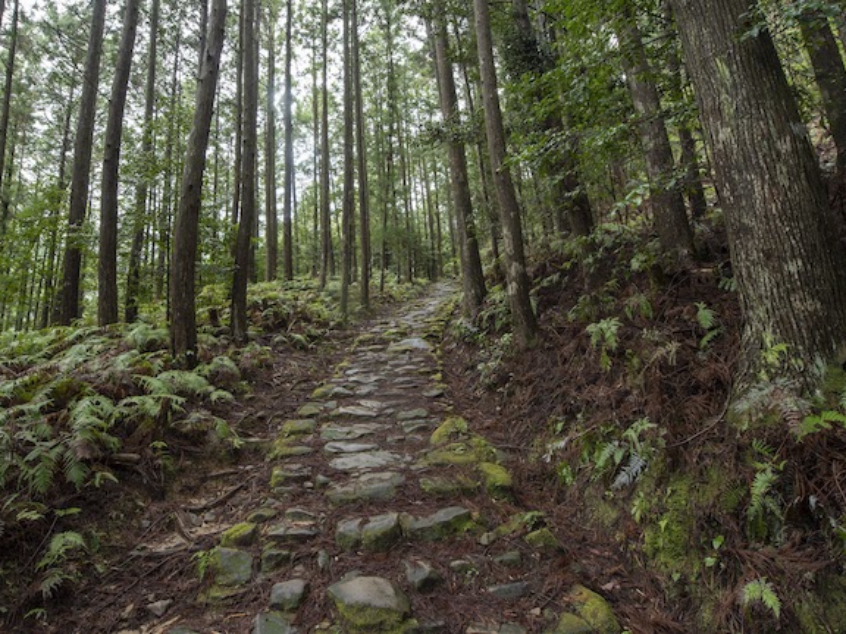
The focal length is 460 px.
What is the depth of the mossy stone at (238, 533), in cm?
369.3
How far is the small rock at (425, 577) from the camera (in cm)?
310.5
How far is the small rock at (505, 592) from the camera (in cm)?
302.9
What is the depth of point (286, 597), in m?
3.031
